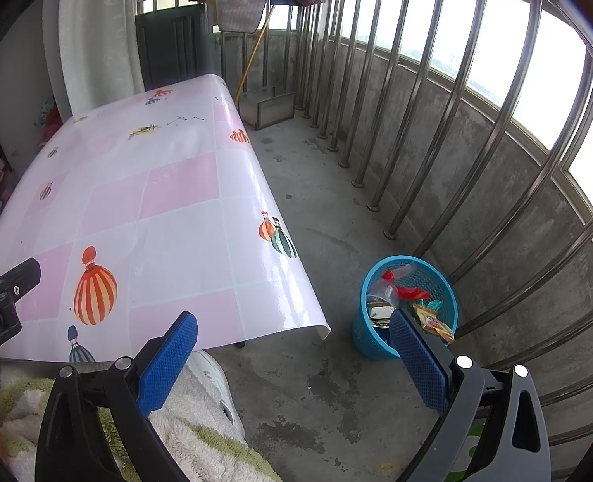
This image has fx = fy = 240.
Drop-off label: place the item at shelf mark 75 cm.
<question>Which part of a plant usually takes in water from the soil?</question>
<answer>The roots usually take in water from the soil.</answer>
<question>Estimate the camera's range to the concrete balcony floor at pixel (333,208). Answer in a sentence.</question>
<answer>Looking through the camera, the concrete balcony floor at pixel (333,208) is about 92.6 cm away.</answer>
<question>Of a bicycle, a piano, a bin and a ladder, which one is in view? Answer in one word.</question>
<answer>Bin</answer>
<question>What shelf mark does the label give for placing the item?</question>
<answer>The label gives a shelf mark of 75 cm.</answer>
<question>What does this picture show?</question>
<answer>A gripper with blue pads is held over a grey floor beside a table with a pink and white checked cover, with metal railings and a blue bin of rubbish to the right.</answer>
